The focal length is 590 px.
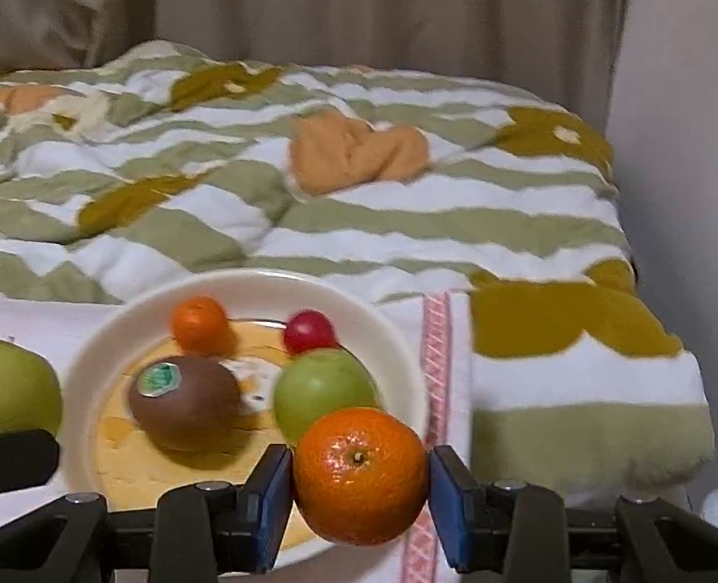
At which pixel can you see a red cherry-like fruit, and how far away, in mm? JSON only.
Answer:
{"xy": [308, 329], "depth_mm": 342}

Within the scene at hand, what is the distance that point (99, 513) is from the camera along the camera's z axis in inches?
3.38

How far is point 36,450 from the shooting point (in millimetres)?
156

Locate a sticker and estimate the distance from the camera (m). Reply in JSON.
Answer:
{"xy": [159, 380], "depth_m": 0.283}

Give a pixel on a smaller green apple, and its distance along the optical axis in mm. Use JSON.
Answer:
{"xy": [324, 390], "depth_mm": 282}

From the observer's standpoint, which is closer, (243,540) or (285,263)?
(243,540)

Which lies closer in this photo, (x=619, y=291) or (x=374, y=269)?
(x=619, y=291)

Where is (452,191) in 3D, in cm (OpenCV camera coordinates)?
(13.4, -14.4, 85.0)

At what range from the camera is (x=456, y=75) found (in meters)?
1.389

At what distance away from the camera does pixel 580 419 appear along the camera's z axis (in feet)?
1.483

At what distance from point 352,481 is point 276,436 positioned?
0.195 m

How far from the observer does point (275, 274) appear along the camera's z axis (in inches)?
14.58

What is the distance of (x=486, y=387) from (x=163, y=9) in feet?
4.143

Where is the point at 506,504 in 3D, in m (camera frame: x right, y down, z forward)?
(0.027, 0.039, 0.102)

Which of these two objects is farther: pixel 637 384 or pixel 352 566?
pixel 637 384

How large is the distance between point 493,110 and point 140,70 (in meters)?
0.753

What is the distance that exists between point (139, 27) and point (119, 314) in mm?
1265

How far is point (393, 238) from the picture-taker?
30.74 inches

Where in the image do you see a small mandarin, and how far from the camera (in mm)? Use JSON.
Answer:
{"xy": [199, 323], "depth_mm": 340}

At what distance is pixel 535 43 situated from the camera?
1314 millimetres

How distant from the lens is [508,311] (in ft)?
1.771
